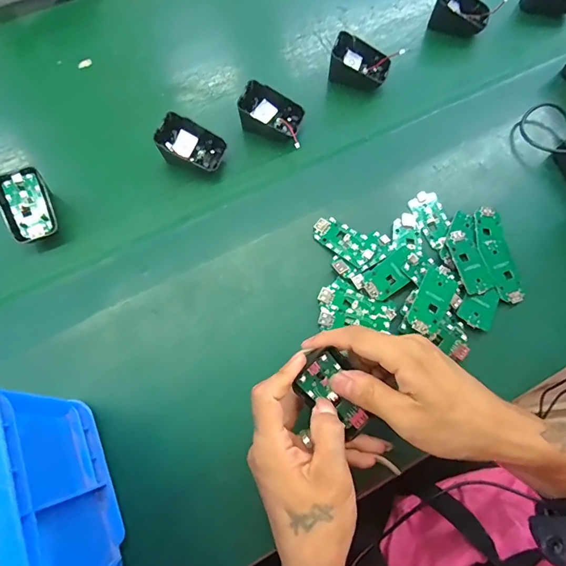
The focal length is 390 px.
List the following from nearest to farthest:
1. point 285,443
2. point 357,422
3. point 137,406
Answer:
point 285,443 → point 357,422 → point 137,406

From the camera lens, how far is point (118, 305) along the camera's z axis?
14.58 inches

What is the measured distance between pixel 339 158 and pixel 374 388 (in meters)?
0.263

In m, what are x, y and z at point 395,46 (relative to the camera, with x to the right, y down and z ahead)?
(0.143, -0.299, 0.495)

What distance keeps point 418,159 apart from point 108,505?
433 mm

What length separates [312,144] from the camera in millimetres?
442

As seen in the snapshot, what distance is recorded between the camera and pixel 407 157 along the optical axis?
422 millimetres

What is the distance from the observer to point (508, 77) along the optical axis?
1.606 ft

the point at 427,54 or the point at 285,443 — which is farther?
the point at 427,54

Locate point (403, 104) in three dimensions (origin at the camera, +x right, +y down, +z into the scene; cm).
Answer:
(14.8, -21.9, 48.2)

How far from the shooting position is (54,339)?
0.347m

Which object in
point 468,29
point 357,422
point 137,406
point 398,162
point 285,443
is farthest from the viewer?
point 468,29

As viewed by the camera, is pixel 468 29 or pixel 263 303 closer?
pixel 263 303

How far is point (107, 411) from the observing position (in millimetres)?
337

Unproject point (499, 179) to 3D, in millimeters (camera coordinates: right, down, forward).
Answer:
(233, -111, 423)

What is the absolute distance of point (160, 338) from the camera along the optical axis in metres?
0.365

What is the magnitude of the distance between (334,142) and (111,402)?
1.140ft

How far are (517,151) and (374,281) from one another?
0.240 meters

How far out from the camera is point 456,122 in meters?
0.438

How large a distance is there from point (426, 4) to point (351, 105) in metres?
0.195

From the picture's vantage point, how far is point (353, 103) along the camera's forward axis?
0.469 m

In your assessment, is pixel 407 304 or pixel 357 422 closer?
pixel 357 422

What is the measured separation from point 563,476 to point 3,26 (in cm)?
77.8
